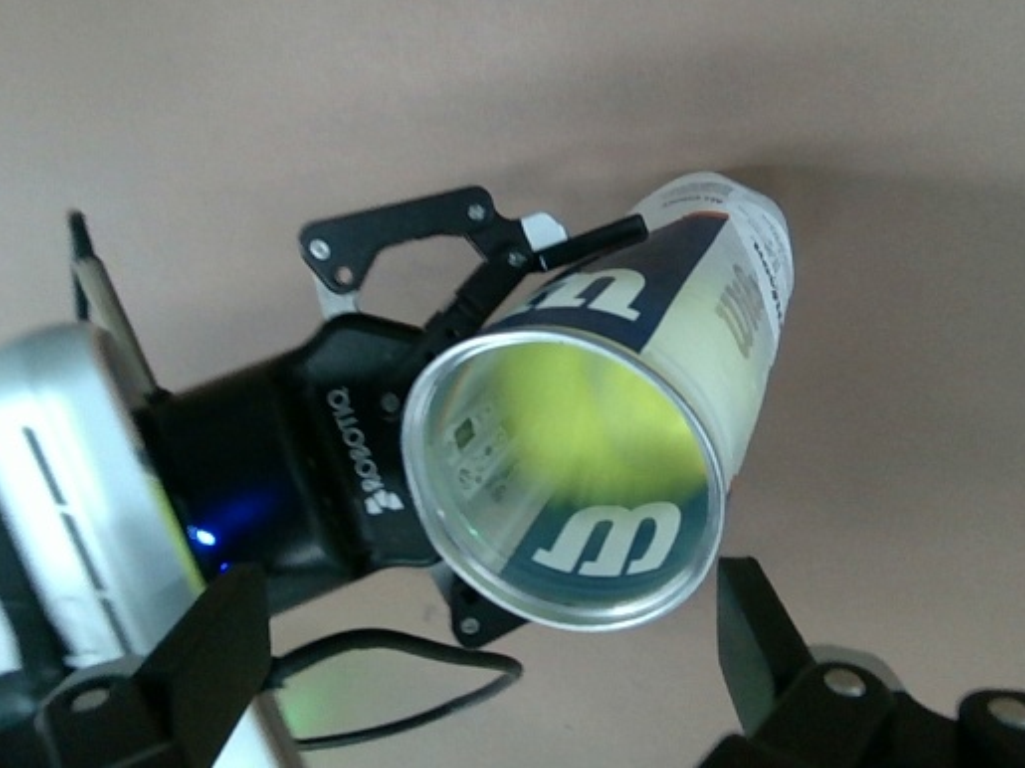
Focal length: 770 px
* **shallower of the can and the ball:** the can
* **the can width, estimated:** 81 mm
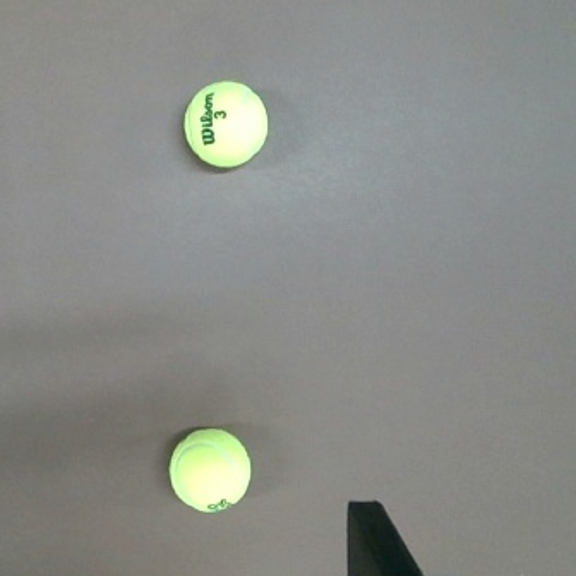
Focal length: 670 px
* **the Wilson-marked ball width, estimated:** 67 mm
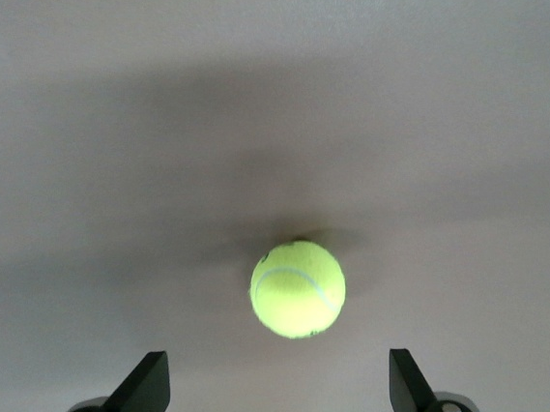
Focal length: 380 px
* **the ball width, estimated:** 69 mm
